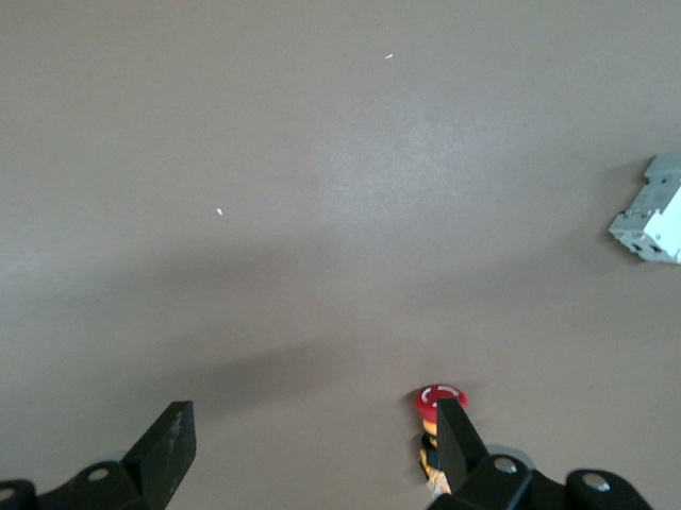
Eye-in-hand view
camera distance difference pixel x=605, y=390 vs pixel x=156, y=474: 22.1 cm
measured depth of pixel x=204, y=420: 30.7 cm
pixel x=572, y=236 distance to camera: 32.5 cm
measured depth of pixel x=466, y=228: 31.6 cm
